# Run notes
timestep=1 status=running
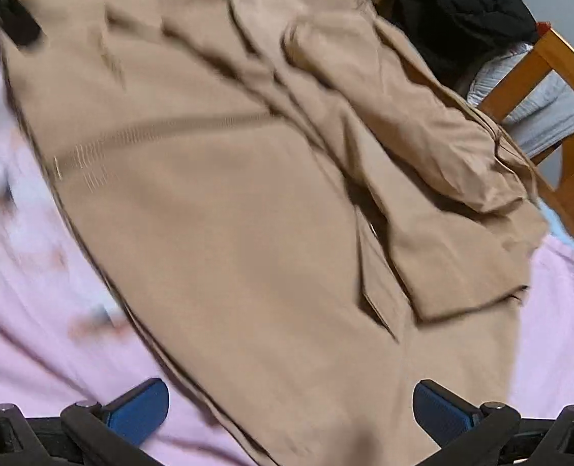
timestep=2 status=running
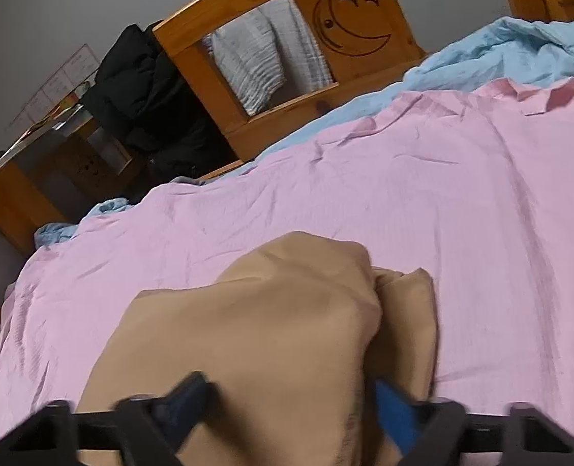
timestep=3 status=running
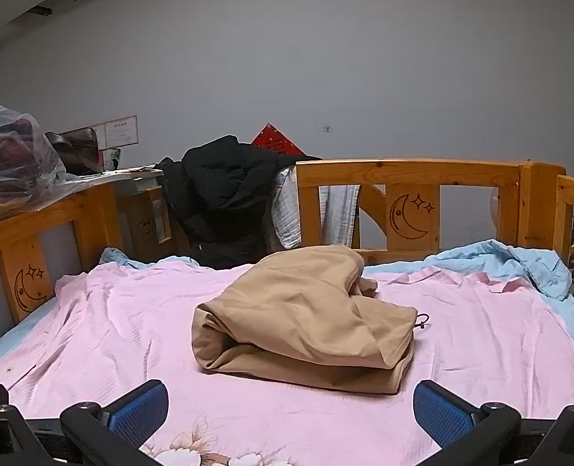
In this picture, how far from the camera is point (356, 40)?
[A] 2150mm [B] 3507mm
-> A
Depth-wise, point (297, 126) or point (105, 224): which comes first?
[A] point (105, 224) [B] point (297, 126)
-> A
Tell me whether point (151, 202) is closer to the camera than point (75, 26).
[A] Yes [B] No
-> A
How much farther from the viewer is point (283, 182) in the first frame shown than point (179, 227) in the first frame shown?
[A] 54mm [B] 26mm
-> A
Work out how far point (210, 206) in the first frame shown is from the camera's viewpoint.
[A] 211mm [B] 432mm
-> A
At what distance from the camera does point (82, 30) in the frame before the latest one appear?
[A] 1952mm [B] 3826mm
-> A
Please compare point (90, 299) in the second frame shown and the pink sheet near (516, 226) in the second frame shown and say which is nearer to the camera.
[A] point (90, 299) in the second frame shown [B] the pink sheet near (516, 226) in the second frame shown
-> B
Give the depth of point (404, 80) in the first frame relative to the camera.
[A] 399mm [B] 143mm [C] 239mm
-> A
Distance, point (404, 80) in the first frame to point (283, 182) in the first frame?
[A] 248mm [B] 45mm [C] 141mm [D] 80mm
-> A
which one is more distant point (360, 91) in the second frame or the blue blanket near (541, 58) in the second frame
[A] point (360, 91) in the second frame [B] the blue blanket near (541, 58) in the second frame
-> A
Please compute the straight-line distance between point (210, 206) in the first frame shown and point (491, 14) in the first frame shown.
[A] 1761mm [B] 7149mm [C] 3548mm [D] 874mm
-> D
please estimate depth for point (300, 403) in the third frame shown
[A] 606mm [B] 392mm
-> B
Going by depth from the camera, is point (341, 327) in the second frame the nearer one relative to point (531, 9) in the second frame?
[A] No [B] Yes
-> B
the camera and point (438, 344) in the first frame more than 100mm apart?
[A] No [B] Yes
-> B
